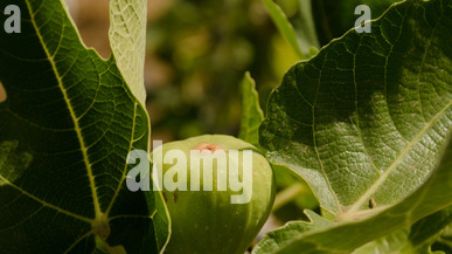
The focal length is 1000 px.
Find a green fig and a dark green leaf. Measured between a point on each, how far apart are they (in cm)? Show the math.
Green fig: at (211, 207), depth ≈ 29.4 cm
Dark green leaf: at (250, 111), depth ≈ 37.2 cm
Offset in the image plane ≈ 3.7 cm
Depth offset = 37.2 - 29.4 = 7.8 cm
Distance = √(offset in the image plane² + depth offset²) = √(3.7² + 7.8²) = 8.6 cm
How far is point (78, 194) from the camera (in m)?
0.315
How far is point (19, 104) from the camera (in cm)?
30.5
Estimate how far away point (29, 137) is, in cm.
30.8
